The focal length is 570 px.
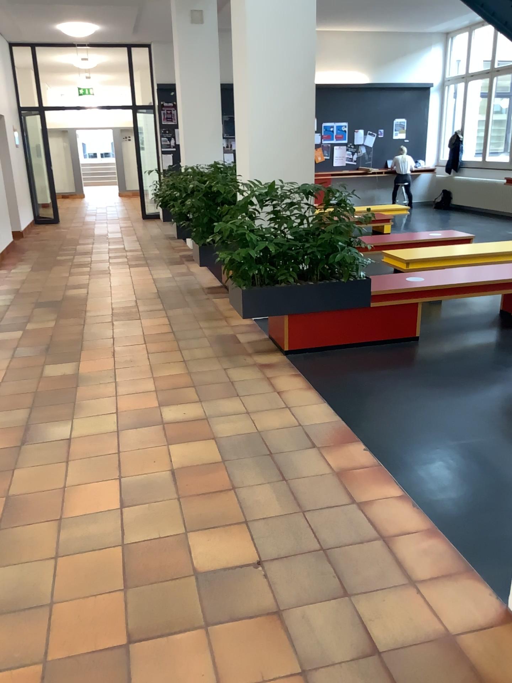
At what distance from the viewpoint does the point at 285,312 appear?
411 centimetres

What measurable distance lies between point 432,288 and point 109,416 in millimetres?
2661

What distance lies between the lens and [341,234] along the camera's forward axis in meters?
4.12

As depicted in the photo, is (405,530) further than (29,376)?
No

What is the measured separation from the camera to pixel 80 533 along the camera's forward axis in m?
2.32

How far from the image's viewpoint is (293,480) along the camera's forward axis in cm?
268

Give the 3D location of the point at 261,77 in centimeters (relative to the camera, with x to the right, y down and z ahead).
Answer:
(5, -207, 458)

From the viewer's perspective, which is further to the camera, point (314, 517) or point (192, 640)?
point (314, 517)

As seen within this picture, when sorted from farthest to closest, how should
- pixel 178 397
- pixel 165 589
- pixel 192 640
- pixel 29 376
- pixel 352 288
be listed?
pixel 352 288, pixel 29 376, pixel 178 397, pixel 165 589, pixel 192 640

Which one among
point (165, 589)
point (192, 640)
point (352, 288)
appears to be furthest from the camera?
point (352, 288)

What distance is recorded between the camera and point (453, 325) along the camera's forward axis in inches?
190

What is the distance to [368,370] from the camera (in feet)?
12.9

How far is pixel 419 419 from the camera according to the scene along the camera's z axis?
10.6 ft

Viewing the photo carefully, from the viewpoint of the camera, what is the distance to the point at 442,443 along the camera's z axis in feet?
9.73

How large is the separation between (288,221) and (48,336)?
7.37ft

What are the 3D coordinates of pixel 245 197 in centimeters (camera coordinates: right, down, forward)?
(-7, -103, 429)

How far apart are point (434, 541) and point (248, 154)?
3.51m

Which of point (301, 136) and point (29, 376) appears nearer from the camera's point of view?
point (29, 376)

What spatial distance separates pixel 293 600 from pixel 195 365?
2.31 meters

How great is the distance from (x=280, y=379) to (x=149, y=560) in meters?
1.87

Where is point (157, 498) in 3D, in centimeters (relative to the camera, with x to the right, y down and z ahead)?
(-44, 74, 254)

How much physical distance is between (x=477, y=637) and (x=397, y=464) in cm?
104

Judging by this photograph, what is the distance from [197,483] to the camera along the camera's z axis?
2666 millimetres
